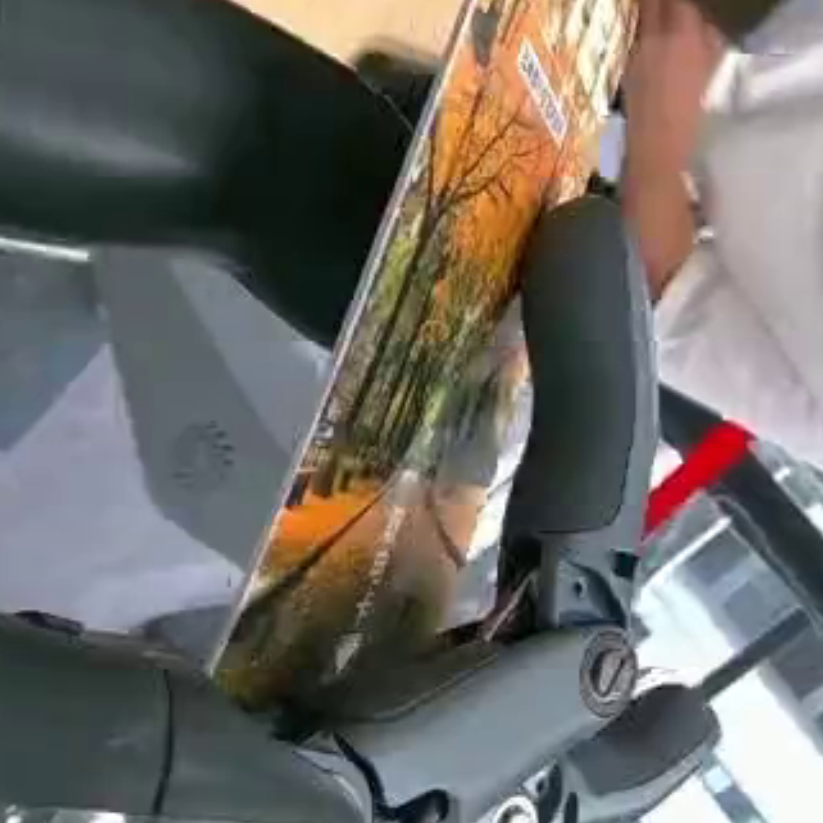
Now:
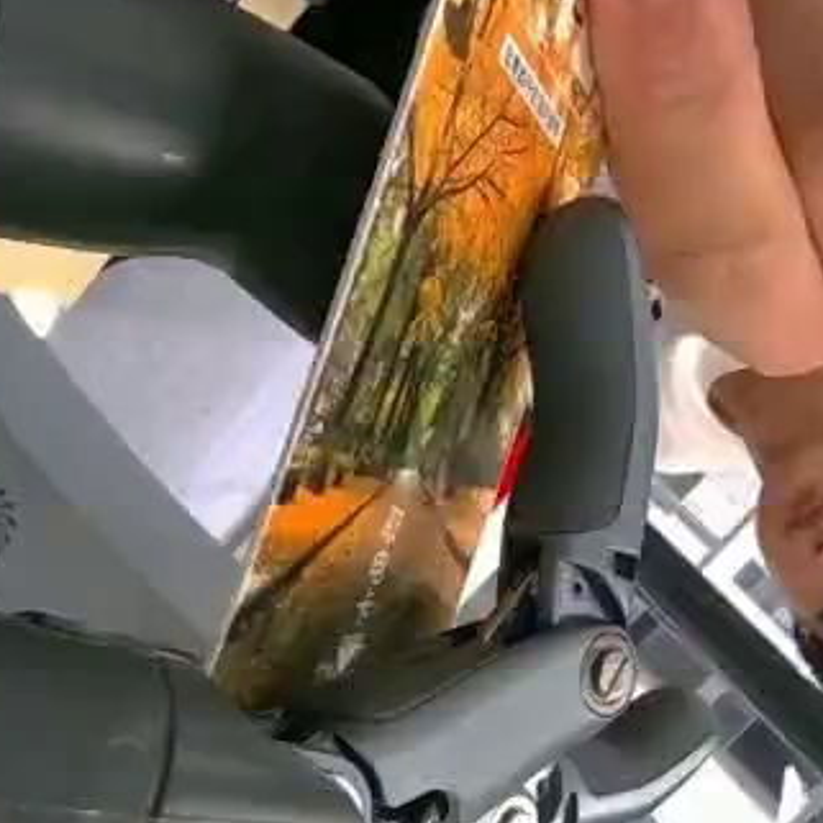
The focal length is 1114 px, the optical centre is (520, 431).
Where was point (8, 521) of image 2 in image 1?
[225, 461]
